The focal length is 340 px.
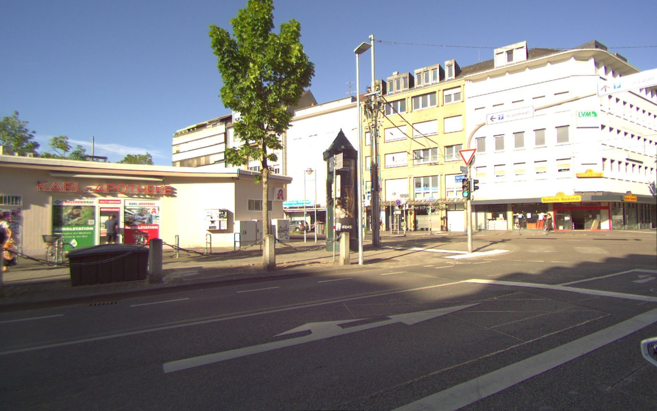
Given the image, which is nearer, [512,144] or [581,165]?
[581,165]

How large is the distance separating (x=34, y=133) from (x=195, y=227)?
2185cm

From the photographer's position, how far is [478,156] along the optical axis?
36.4 m

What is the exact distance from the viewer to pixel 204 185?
17776 mm

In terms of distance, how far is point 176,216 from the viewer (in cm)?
1734

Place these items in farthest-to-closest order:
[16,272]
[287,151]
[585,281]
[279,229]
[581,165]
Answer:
[287,151], [581,165], [279,229], [16,272], [585,281]

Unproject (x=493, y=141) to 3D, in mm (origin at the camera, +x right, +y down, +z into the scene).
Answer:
(19145, -7511, 39668)

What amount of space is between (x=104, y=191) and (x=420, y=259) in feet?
48.0

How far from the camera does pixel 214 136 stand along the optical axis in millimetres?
61258

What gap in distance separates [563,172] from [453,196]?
1039 centimetres

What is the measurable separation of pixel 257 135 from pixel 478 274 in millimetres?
6961

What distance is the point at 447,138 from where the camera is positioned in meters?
38.3

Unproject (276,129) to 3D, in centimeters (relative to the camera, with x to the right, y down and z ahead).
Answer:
(-162, -226, 1005)

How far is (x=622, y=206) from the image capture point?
3457cm

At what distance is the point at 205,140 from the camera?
62.9 metres

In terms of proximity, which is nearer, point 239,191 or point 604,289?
point 604,289

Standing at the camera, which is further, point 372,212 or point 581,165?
point 581,165

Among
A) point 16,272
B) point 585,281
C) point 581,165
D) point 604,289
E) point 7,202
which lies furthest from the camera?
point 581,165

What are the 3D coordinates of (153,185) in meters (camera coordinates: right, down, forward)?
(-8.89, -1.08, 16.89)

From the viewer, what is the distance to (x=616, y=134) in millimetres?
34484

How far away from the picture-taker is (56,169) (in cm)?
1468

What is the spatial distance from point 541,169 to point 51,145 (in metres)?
49.7

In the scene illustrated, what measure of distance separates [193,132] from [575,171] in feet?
199
